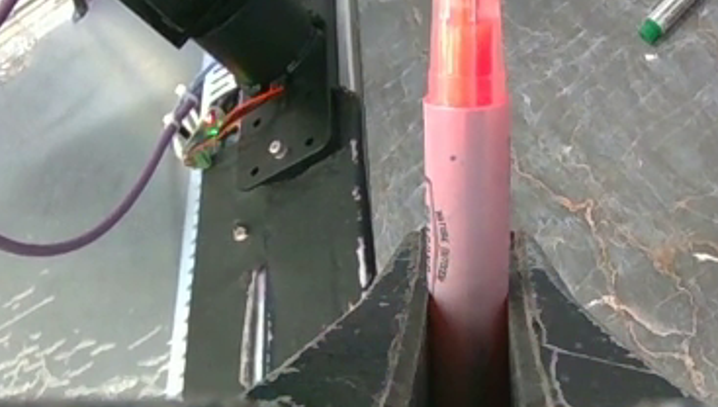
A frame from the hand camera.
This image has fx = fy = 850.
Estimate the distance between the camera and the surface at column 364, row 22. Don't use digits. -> twenty-one inches
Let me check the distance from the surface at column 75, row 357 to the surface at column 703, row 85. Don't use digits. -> fifteen inches
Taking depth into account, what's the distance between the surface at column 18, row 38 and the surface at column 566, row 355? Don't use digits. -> thirty-five inches
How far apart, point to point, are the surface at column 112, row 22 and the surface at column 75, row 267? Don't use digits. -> eleven inches
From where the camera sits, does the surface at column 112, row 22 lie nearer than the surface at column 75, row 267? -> no
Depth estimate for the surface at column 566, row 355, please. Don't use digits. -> four inches
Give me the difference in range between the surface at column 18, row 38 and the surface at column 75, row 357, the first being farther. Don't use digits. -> fourteen inches
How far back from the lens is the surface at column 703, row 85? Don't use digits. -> fourteen inches
